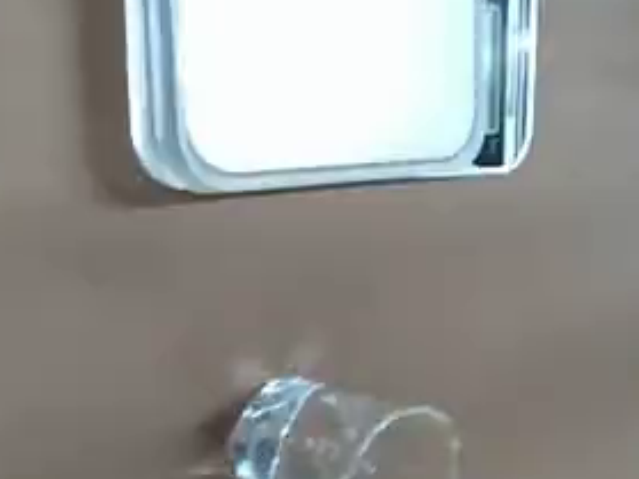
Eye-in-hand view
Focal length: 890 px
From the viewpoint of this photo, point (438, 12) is 352 mm away.
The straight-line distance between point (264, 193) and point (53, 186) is 87 mm.
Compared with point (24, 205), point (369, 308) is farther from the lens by 100 mm.
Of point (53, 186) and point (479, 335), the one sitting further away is point (479, 335).
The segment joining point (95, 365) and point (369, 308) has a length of 130 mm.
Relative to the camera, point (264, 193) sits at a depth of 349 mm.
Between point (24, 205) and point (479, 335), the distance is 235 mm.
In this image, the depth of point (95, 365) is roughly 307 mm.
